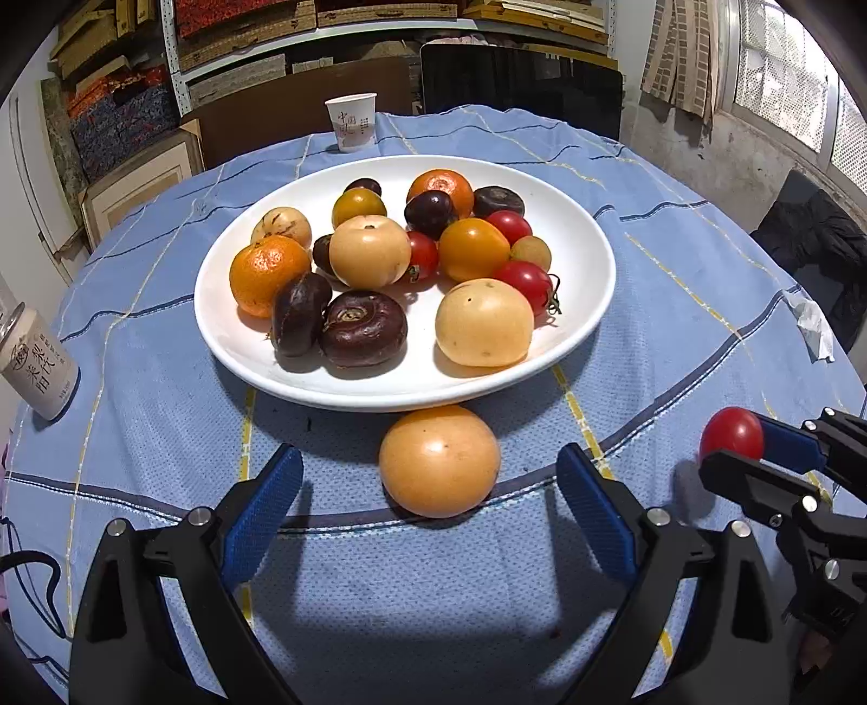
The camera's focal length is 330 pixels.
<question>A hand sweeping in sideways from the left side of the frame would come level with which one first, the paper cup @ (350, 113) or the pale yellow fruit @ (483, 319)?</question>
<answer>the paper cup</answer>
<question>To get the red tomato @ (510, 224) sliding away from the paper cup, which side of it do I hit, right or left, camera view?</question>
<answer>left</answer>
